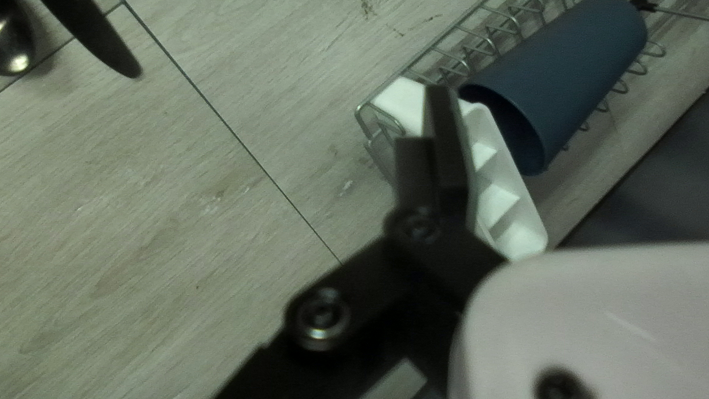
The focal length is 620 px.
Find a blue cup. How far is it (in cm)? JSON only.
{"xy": [561, 69], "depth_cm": 45.4}
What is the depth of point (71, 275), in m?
0.395
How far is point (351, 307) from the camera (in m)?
0.099
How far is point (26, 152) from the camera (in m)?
0.359
